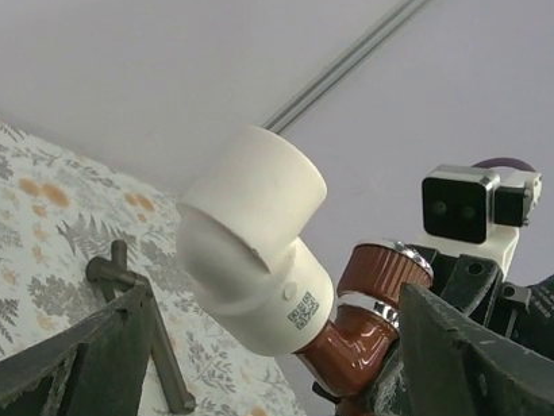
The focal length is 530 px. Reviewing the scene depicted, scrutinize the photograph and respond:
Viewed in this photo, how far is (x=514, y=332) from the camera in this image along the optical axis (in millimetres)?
289

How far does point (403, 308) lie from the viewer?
0.459 ft

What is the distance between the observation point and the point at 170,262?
0.827m

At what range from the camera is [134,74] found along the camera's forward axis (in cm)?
78.7

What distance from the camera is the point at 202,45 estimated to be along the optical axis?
812mm

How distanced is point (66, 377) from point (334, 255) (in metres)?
0.865

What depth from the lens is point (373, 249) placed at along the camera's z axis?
0.788 feet

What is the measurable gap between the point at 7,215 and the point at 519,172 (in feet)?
1.716

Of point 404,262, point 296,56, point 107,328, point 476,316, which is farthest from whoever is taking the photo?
point 296,56

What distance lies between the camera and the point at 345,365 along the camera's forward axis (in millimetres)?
209

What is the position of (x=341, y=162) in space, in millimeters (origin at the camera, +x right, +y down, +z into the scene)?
(118, -83, 979)

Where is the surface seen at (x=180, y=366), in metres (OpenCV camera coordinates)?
(-0.121, 0.199, 0.654)

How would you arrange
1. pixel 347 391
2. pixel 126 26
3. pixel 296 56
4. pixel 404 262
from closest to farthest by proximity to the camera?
1. pixel 347 391
2. pixel 404 262
3. pixel 126 26
4. pixel 296 56

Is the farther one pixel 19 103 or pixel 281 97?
pixel 281 97

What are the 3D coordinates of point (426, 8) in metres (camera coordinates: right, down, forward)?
(0.273, -0.363, 0.977)

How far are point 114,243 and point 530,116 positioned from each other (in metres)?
0.668

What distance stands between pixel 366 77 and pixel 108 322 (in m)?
0.944

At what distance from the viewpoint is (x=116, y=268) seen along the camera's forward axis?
2.114 ft

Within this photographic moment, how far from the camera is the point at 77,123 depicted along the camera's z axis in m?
0.799

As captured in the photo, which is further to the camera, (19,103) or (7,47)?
(19,103)

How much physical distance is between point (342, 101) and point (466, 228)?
0.723 m

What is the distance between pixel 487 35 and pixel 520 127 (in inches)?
7.09

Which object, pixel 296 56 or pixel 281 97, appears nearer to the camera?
pixel 296 56
